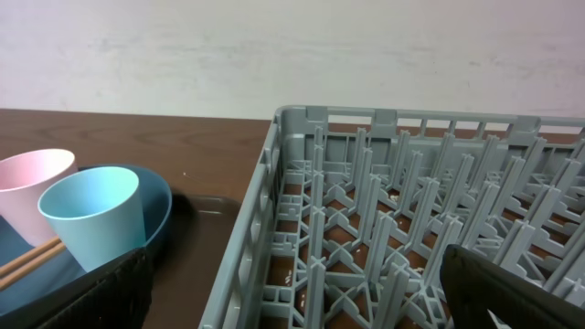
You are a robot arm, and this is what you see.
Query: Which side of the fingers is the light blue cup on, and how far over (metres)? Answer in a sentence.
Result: Seen from the wrist camera, the light blue cup is offset from the fingertips by 0.194 metres to the left.
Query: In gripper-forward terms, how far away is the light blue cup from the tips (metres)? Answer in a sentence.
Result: In the pointing direction, the distance still to close between the jaws and the light blue cup is 0.168 metres.
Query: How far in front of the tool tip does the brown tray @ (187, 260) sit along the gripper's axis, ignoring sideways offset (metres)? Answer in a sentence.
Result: Looking down the gripper's axis, the fingertips are behind the brown tray by 0.161 metres.
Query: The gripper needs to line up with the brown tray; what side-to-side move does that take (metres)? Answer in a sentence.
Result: The side-to-side move that centers the gripper on the brown tray is 0.105 metres to the left.
